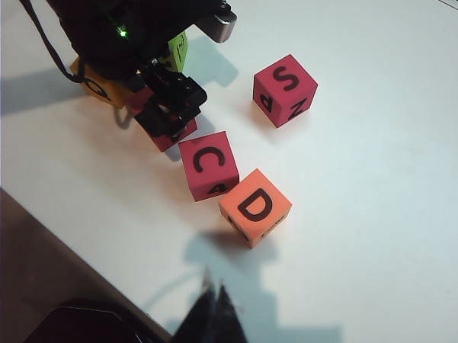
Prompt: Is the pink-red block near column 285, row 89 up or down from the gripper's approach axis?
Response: down

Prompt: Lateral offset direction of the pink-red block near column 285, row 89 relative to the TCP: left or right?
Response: right

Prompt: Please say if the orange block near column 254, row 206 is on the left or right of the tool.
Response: right

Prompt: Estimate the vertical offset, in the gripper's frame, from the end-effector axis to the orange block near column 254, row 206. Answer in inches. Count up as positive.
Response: -5

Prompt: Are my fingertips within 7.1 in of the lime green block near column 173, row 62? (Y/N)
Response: N

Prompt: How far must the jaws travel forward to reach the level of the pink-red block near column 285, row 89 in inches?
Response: 12

